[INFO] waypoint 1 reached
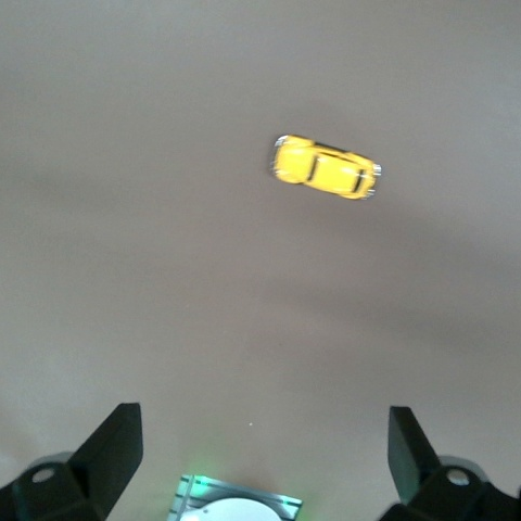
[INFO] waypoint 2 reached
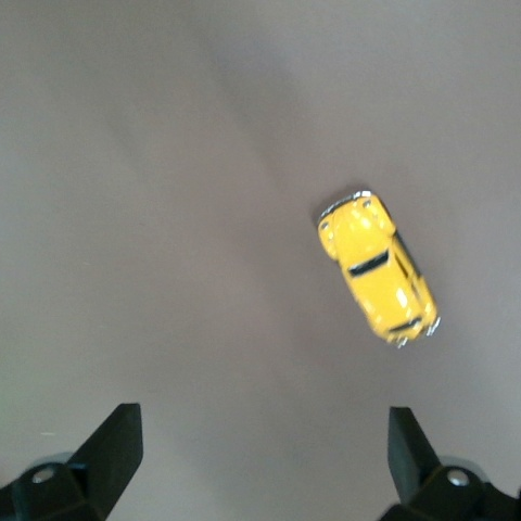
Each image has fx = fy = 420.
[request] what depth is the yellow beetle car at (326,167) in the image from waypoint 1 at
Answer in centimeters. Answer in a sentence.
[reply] It's 42.3 centimeters away.
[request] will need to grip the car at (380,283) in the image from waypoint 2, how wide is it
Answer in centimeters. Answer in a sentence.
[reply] I'd estimate 4.6 centimeters.
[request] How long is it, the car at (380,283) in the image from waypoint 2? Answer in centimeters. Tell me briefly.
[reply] Best guess, 10.8 centimeters.
